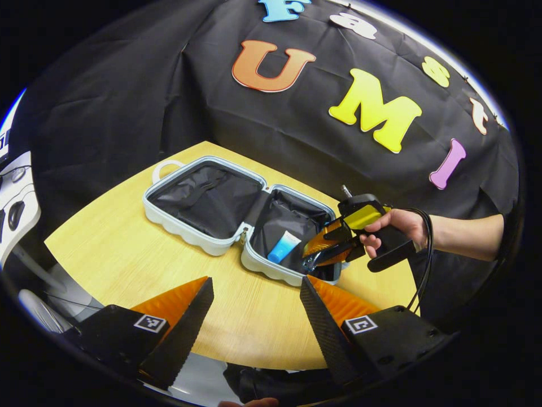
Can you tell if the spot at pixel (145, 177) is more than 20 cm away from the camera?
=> yep
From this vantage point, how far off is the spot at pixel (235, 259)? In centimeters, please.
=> 34.3 cm
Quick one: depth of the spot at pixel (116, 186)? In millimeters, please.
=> 338 mm
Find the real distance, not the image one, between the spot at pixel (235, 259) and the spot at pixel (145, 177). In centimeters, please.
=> 36.6 cm
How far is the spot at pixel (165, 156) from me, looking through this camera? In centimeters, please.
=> 77.3 cm
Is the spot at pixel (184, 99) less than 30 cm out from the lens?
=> nope
